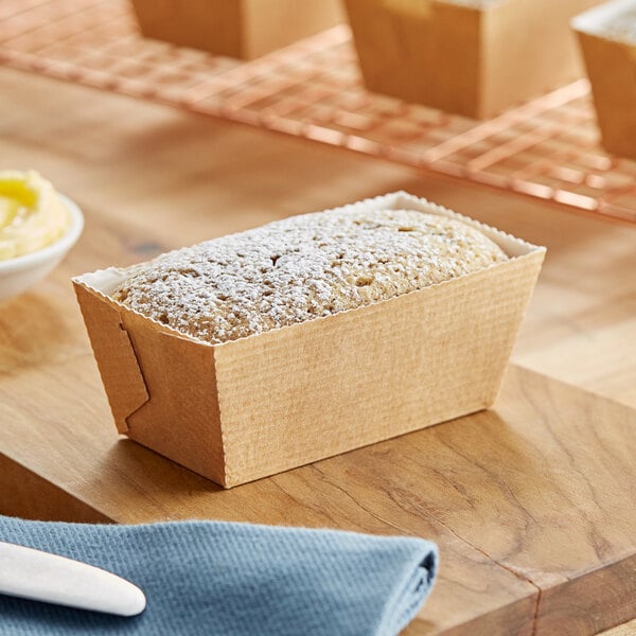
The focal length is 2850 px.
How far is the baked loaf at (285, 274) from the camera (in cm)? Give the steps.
Edge pixels: (134, 311), (474, 225)
Actual size ≈ 10.1 cm
Size in the image = sqrt((474 - 134)^2 + (311 - 225)^2) = 351 px
Depth = focal length * actual size / size in the image = 2850 * 10.1 / 351 = 82.0 cm
